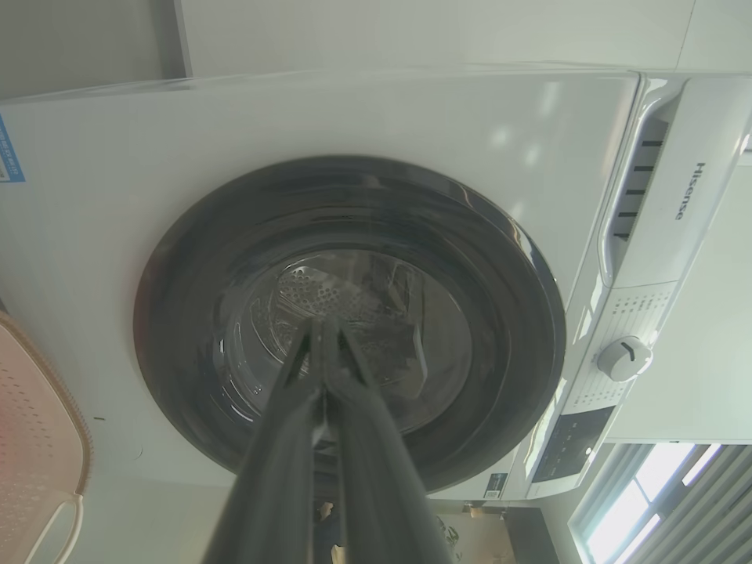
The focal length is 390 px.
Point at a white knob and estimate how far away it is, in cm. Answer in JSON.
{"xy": [623, 358], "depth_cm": 46.0}
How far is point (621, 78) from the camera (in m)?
0.307
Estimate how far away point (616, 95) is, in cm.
31.1
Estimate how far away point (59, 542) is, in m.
0.434
